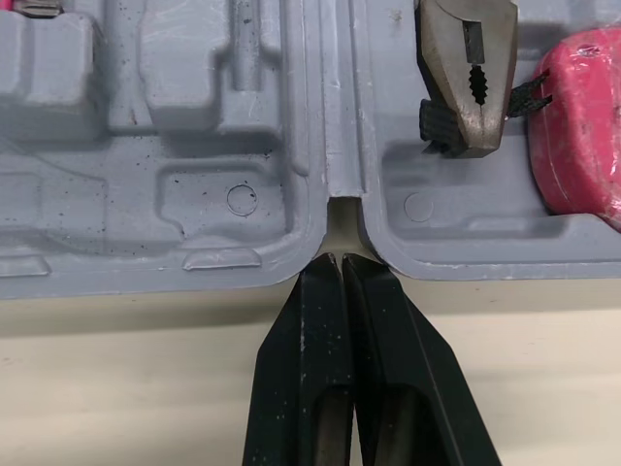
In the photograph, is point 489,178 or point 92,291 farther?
point 489,178

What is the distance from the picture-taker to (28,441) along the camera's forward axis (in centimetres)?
8.9

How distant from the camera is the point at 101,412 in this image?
0.300ft

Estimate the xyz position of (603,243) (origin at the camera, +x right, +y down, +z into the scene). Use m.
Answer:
(0.071, 0.001, 0.089)

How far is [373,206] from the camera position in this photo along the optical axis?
82mm

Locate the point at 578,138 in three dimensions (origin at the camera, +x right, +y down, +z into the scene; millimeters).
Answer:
(65, -24, 89)

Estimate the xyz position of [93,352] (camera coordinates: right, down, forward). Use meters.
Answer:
(-0.053, 0.029, 0.093)

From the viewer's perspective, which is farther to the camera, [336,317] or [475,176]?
[475,176]

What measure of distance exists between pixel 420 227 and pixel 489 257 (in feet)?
0.064

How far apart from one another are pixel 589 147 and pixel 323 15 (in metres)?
0.071

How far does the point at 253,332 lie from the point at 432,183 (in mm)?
62

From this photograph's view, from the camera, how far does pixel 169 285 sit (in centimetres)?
7.5

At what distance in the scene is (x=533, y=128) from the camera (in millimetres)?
102

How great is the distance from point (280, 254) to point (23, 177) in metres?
0.068

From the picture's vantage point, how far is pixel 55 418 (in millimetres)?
90

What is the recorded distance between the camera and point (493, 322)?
4.11 inches

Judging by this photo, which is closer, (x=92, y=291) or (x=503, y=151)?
(x=92, y=291)

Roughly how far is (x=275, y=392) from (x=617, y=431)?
107 millimetres

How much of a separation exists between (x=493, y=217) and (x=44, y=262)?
0.107 metres

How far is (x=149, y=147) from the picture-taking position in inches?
3.76

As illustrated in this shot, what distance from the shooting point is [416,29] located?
0.303 ft
